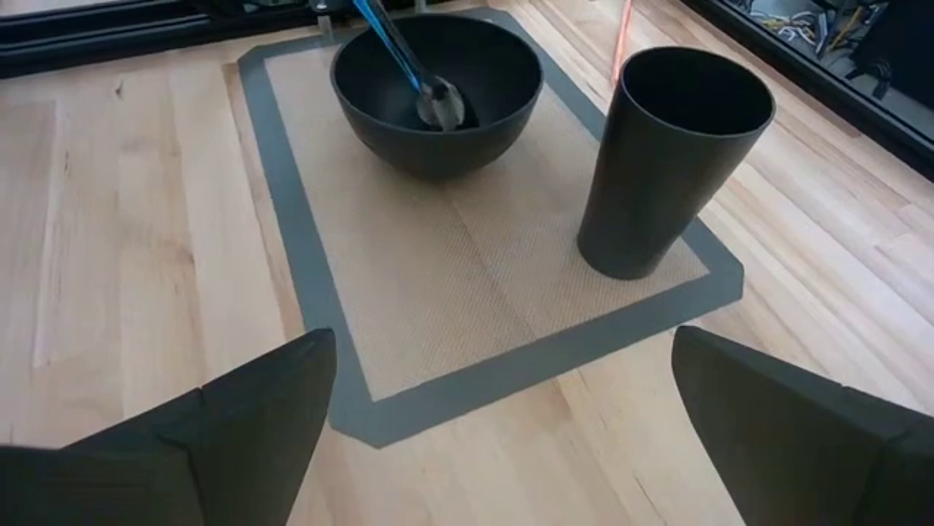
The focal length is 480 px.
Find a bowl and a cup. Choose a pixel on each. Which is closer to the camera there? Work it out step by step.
Bowl: at (435, 155), depth ≈ 30.9 cm
Cup: at (669, 158), depth ≈ 23.1 cm
Comparison: 23.1 < 30.9
Closer to the camera: cup
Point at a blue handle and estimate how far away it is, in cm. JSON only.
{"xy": [387, 41], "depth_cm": 35.8}
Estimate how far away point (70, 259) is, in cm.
31.9
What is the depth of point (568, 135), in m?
0.412
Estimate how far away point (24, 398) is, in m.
0.264
